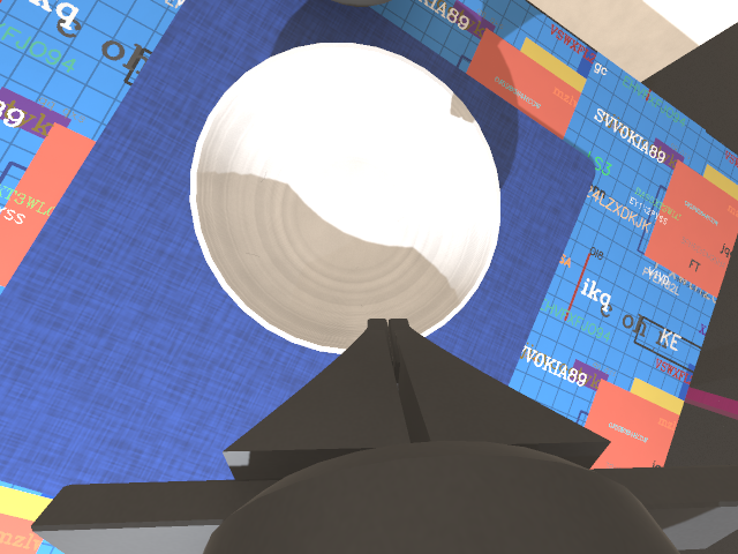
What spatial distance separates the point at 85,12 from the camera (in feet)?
0.542

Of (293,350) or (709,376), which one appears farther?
(709,376)

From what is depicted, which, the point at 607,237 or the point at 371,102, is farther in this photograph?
the point at 607,237

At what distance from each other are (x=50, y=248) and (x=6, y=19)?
141 mm

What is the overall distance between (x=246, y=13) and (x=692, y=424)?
84.31 inches

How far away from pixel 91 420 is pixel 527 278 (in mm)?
320

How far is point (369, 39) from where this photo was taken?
0.196m

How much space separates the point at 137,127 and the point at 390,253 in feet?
0.602

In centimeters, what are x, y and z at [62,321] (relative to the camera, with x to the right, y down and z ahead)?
(-18.6, 2.7, 15.9)

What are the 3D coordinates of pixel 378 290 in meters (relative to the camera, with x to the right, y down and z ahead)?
(0.007, 0.009, 0.185)

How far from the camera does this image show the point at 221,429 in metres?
0.174

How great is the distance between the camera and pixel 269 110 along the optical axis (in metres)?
0.158

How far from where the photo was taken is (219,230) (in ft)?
0.483

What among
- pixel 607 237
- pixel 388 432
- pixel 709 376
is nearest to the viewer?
pixel 388 432

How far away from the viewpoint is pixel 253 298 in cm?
14.7

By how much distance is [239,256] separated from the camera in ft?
0.502

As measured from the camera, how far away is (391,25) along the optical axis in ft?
0.653
